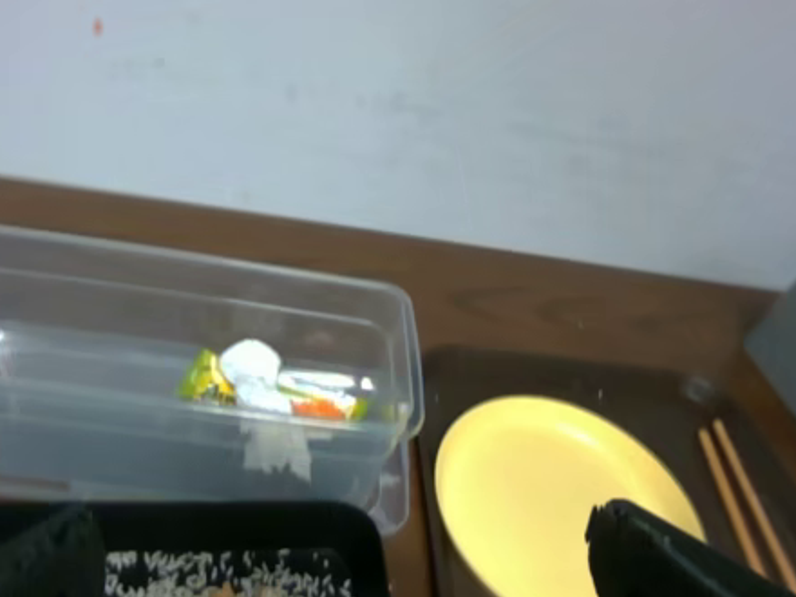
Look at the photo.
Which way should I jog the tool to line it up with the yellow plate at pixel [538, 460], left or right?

I'm going with right.

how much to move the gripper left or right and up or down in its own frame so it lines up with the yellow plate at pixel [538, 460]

Go 0.144 m to the right and 0.208 m down.

